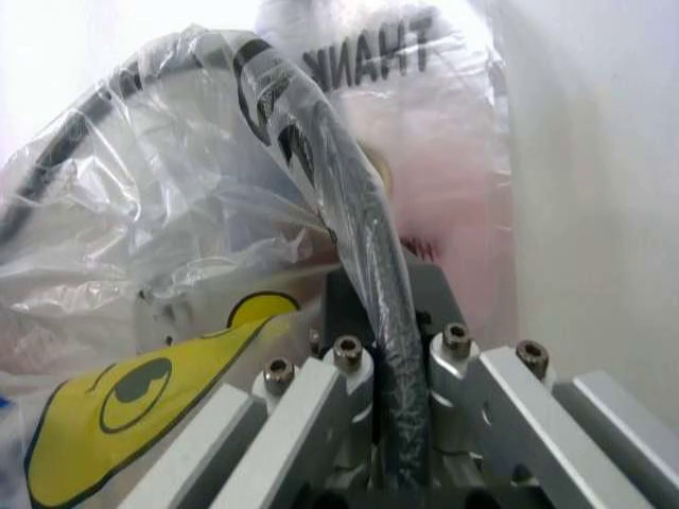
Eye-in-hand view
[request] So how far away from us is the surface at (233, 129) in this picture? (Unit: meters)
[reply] 0.139
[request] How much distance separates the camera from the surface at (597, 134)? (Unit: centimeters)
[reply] 29.5
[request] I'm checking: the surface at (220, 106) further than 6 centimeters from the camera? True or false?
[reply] True.
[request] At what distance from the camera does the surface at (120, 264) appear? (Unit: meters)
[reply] 0.163
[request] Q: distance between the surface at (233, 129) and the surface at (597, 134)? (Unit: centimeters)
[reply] 31.5
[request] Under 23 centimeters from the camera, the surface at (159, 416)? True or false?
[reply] True.
